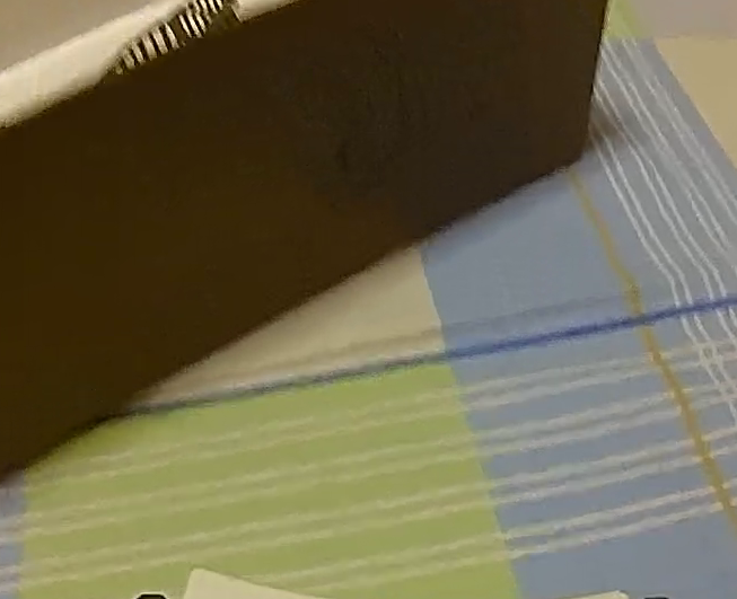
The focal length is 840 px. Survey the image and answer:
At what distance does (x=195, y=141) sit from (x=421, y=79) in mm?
77

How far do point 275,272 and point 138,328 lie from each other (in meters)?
0.05

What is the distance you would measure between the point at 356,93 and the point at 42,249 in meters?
0.10

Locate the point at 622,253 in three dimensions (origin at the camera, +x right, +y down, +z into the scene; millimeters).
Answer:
(94, -19, 306)

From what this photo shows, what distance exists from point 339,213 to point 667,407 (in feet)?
0.41

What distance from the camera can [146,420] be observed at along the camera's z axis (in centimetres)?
26.8

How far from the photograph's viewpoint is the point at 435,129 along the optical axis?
277 millimetres

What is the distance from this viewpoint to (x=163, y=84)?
20.3cm

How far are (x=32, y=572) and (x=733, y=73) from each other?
379 mm

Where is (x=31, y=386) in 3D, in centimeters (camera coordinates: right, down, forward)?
(-10.2, 2.4, 23.9)

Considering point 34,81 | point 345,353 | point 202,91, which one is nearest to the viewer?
point 202,91

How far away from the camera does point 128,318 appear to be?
24.7 cm

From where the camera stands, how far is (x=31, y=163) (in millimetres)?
194

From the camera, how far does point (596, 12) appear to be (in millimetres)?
285

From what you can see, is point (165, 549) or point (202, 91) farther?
point (165, 549)

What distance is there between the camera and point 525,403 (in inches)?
10.41

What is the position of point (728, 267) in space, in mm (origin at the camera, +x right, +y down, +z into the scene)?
(135, -15, 299)

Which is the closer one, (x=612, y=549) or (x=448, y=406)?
(x=612, y=549)

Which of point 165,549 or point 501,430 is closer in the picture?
point 165,549

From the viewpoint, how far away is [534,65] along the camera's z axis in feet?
0.94

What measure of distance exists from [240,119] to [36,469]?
0.13 metres

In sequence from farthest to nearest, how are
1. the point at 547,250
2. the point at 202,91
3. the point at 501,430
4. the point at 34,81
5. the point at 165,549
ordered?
the point at 34,81
the point at 547,250
the point at 501,430
the point at 165,549
the point at 202,91

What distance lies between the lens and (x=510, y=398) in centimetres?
26.6
